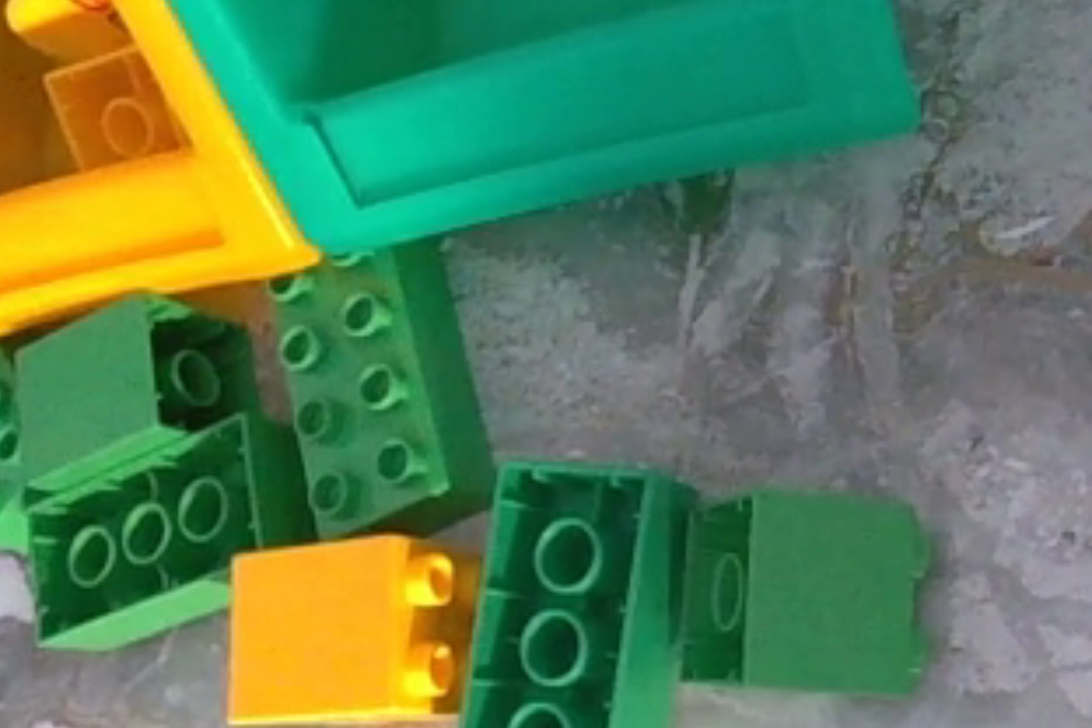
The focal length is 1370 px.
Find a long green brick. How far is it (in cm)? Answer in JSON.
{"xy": [575, 645], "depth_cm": 24.5}
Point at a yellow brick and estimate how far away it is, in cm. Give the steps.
Location: (330, 635)
Edges: (229, 631), (470, 631)
Apparent size = 470 - 229 = 241 px
Physical size ~ 4.5 cm
Distance from the camera = focal length * physical size / apparent size = 1370 * 4.5 / 241 = 25.6 cm
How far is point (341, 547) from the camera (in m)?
0.25
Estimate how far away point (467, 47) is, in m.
0.29
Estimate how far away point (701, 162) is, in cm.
23.5
